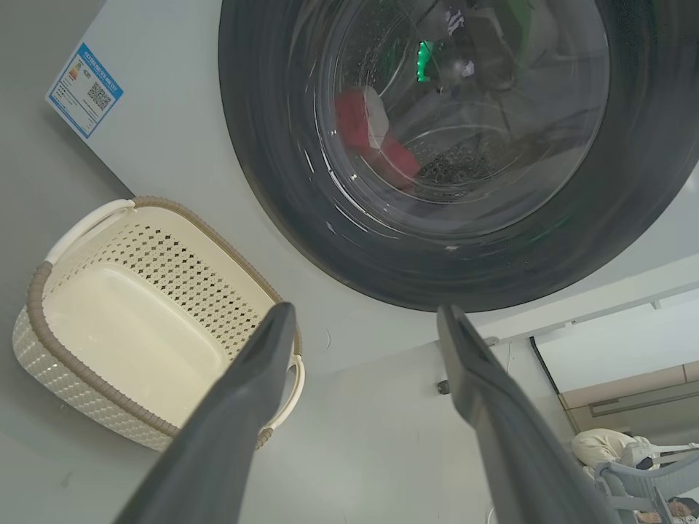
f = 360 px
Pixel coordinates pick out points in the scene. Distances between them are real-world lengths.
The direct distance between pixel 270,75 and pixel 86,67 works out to 20.6 cm.
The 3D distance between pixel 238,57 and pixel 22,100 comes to 30.1 cm.
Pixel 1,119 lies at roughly 43.9 cm from the camera.
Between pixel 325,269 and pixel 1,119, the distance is 43.7 cm.
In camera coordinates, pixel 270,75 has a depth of 39.0 cm.
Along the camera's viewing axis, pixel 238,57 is 35.6 cm out.
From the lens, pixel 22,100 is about 43.8 cm away.
